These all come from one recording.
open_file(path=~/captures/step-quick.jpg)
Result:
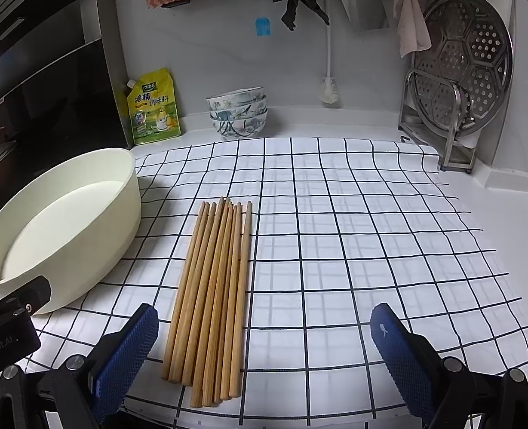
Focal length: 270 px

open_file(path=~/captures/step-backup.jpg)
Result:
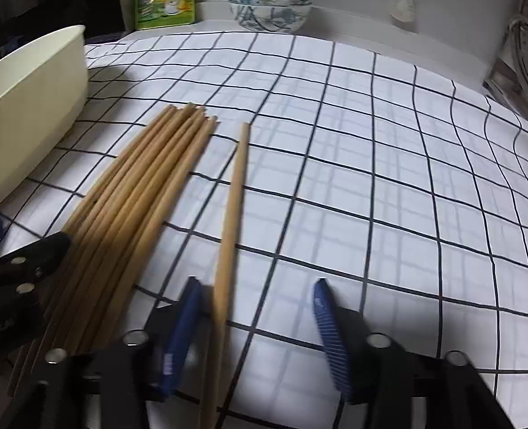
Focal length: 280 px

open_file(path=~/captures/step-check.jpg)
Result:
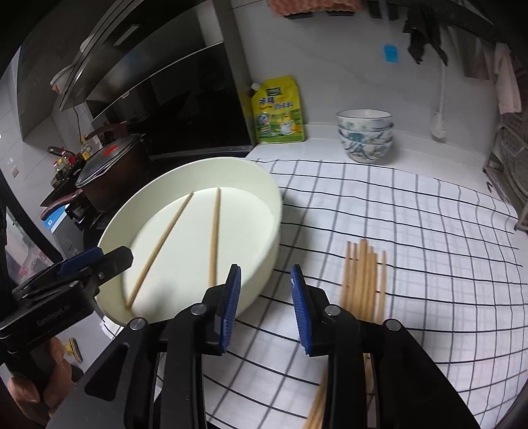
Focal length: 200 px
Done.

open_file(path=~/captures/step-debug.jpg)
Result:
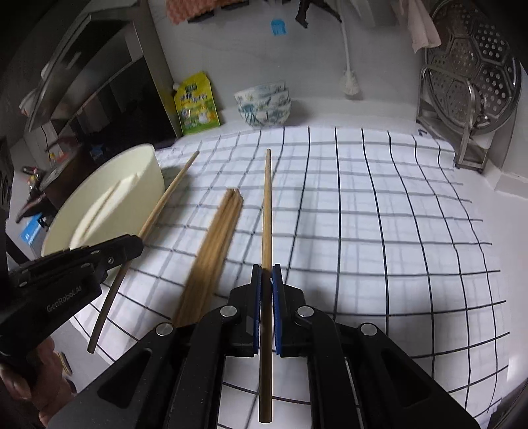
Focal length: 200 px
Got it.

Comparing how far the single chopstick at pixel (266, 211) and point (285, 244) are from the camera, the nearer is the single chopstick at pixel (266, 211).
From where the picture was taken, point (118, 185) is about 0.367 m away.
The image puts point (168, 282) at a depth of 0.202 m.
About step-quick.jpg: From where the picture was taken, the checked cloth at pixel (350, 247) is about 0.279 m away.
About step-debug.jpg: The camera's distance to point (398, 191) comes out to 0.225 m.
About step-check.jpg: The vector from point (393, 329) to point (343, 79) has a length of 0.498 m.
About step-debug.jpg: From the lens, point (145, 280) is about 0.209 m away.
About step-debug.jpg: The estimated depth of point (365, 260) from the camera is 0.177 m.
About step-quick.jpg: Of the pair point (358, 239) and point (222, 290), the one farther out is point (358, 239).
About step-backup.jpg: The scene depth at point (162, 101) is 0.226 m.
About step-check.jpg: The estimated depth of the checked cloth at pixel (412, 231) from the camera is 0.244 m.
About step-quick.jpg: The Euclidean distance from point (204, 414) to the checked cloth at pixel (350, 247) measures 0.220 m.
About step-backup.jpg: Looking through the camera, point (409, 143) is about 0.203 m away.
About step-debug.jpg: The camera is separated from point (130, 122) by 0.494 m.
